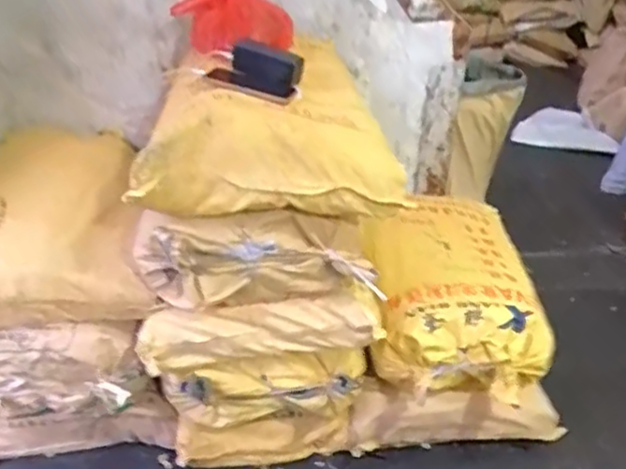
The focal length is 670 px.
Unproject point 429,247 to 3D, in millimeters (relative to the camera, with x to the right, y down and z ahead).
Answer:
(292, 32, 1683)

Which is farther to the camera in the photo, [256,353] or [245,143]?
[256,353]

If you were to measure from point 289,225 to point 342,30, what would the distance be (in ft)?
2.273

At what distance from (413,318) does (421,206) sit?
439 millimetres

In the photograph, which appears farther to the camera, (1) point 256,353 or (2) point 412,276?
(2) point 412,276

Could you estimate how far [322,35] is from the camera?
1821 mm

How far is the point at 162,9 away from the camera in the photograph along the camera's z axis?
1.659m

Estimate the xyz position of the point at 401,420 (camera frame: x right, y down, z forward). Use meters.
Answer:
(0.189, 0.396, 1.417)

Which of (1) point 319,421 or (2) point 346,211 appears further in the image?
(1) point 319,421

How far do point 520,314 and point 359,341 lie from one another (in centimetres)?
34.3

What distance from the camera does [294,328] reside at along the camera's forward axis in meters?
1.272

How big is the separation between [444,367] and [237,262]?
504 millimetres

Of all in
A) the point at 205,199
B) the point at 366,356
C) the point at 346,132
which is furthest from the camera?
the point at 366,356

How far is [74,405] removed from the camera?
1280 millimetres

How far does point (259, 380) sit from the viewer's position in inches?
52.01

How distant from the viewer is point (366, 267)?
1190 millimetres

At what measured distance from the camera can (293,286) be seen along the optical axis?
124.1 centimetres

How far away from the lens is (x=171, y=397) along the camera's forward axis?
4.478 ft

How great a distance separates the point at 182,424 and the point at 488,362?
0.640 metres

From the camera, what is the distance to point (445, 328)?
1.333m

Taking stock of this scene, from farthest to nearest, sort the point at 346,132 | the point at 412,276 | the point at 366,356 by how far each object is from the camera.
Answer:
1. the point at 412,276
2. the point at 366,356
3. the point at 346,132

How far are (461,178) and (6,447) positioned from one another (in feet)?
4.666

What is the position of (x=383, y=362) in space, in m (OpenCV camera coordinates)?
(0.144, 0.264, 1.373)
